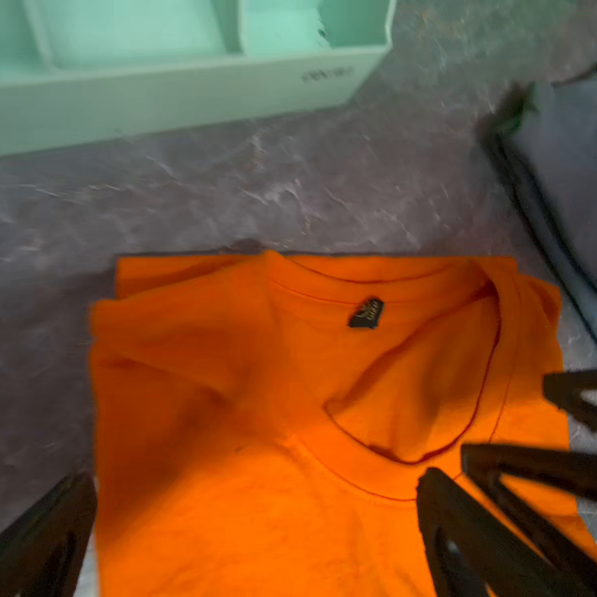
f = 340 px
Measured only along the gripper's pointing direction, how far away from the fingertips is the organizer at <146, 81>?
The organizer at <146, 81> is 10.1 centimetres ahead.
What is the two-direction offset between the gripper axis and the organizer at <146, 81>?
Move the gripper 4.5 centimetres to the left and 9.9 centimetres up.
